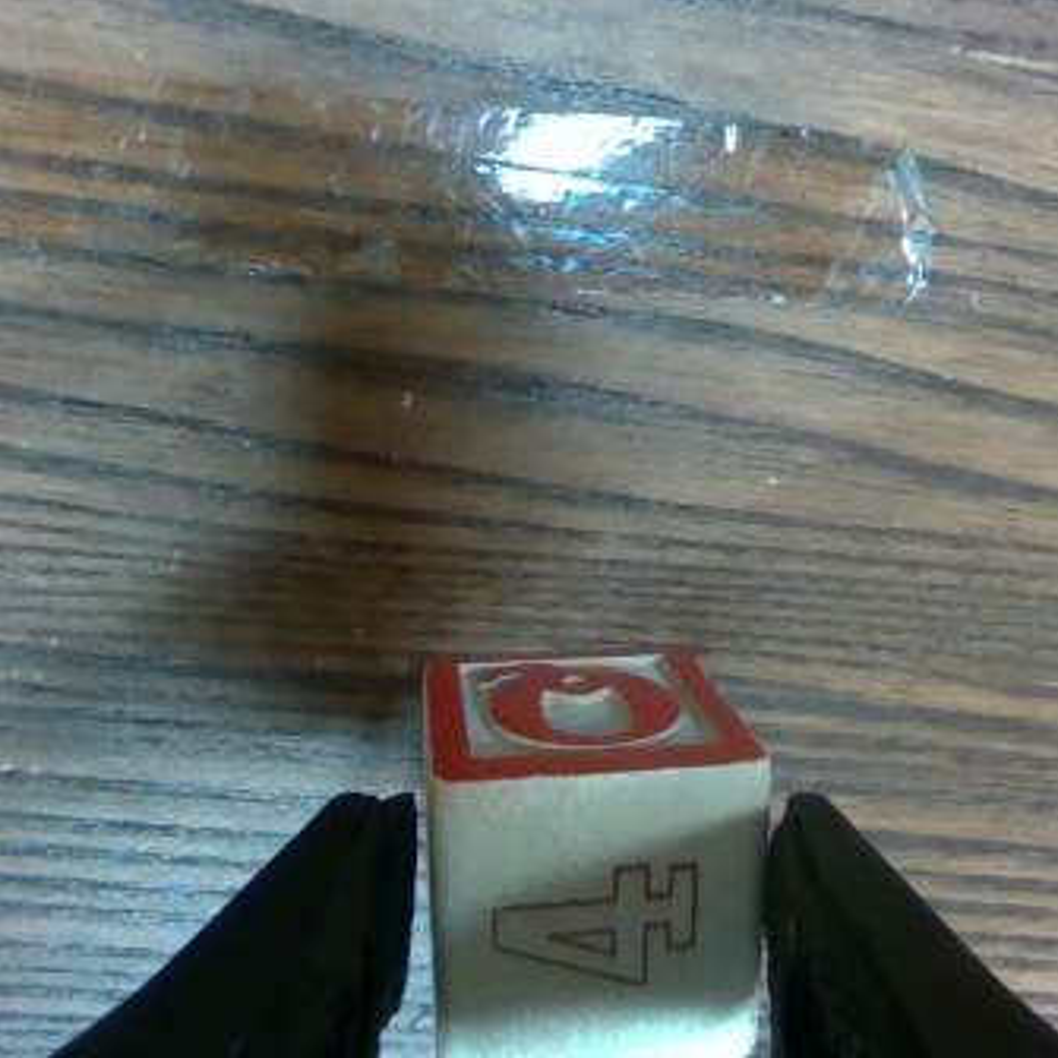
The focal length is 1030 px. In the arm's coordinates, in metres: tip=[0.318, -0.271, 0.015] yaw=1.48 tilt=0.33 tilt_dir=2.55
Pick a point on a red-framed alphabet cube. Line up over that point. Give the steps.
Red-framed alphabet cube: pixel (592, 750)
Going straight down, the gripper lands at: (546, 855)
Offset right in the picture ≈ 0.002 m
Offset up in the picture ≈ 0.013 m
Picture right, in the arm's axes = (cos(yaw), sin(yaw)) = (cos(1.48), sin(1.48)) = (0.091, 0.996)
Picture up, in the arm's axes = (-sin(yaw), cos(yaw)) = (-0.996, 0.091)
Move = offset right × picture right + offset up × picture up = 0.002 × (0.091, 0.996) + 0.013 × (-0.996, 0.091) = (-0.013, 0.003) m
Goal = tip + move = (0.318, -0.271) + (-0.013, 0.003) = (0.305, -0.268) m
Distance to move = √((-0.013)² + 0.003²) = 0.013 m
Lined up already (within 0.02 m)? 0.013 < 0.02, so yes
